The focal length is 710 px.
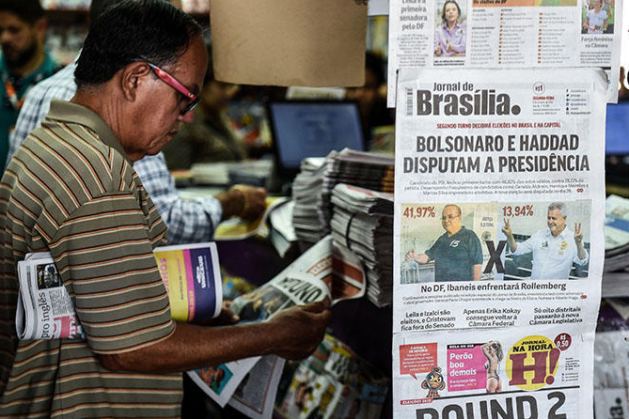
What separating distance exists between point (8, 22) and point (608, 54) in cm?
286

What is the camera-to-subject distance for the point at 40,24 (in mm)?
3313

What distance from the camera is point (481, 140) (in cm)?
118

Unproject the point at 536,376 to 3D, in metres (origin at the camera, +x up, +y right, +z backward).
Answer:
(-0.29, 0.39, -1.24)

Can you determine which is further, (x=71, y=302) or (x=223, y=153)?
(x=223, y=153)

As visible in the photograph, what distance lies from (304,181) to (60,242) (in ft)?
3.10

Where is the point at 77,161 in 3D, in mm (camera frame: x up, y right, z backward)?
(87, -424, -1267)

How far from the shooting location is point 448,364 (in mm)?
1218

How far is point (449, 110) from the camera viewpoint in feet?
3.82

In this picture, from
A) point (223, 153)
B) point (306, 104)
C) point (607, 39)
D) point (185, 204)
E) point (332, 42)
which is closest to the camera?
point (607, 39)

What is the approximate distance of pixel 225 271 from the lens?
2688mm

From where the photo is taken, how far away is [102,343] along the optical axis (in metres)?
1.25

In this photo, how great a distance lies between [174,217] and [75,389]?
80 centimetres

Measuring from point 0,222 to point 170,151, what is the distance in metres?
2.73

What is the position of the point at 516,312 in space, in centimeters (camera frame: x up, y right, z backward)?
(-18, 35, -122)

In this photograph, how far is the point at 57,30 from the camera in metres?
5.21

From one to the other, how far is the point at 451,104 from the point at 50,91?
1.16m

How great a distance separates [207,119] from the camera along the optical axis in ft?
14.6

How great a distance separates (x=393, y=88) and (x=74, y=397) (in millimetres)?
821

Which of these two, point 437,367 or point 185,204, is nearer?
point 437,367

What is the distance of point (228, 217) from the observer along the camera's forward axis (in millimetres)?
2375

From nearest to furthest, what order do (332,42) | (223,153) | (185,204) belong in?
(332,42) < (185,204) < (223,153)

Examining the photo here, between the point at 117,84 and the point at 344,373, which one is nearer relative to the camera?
the point at 117,84
